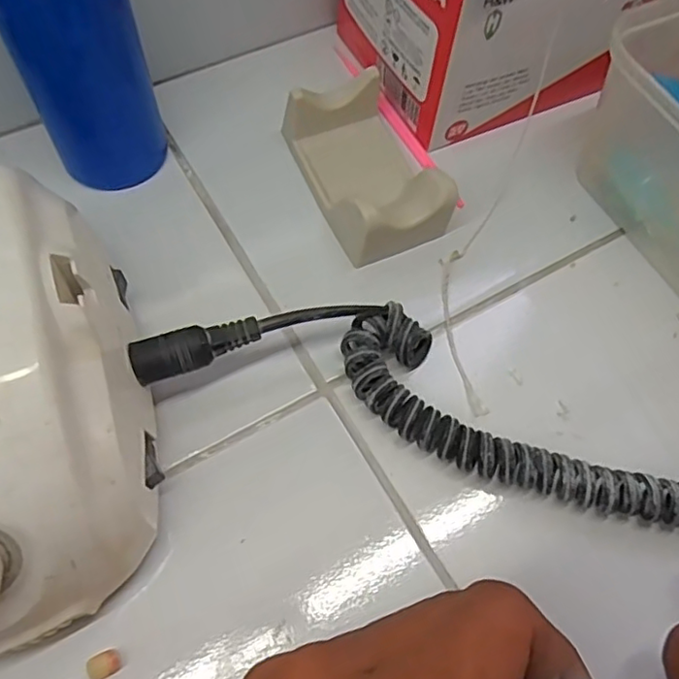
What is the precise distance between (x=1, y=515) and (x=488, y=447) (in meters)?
0.156

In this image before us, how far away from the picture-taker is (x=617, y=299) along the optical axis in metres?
0.274

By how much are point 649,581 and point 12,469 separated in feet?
0.689

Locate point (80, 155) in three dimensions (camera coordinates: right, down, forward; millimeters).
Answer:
(-115, -81, 272)

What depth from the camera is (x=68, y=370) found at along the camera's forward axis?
0.585 feet

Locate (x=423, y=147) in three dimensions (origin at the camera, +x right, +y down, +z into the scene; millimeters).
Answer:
(42, -96, 307)

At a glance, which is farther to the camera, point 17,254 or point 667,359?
point 667,359

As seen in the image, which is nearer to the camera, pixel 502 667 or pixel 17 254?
pixel 502 667

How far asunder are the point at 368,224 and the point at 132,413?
4.60 inches

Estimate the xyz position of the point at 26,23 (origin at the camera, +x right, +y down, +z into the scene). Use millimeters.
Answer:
(-113, -114, 221)

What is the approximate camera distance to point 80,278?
198 millimetres

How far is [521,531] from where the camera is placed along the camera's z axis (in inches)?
8.87

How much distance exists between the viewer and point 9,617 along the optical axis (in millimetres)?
175

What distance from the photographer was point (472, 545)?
0.223 metres

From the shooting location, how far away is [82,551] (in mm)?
179

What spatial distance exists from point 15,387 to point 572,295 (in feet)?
0.731

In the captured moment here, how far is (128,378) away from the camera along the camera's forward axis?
20.9 cm

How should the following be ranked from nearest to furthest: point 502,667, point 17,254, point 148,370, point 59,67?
point 502,667 < point 17,254 < point 148,370 < point 59,67

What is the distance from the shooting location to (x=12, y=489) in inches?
6.38

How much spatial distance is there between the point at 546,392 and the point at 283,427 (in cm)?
10.8

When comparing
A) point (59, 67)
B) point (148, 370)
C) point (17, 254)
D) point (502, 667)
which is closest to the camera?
point (502, 667)

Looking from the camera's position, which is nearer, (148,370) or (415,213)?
(148,370)

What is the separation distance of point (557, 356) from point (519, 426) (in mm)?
38
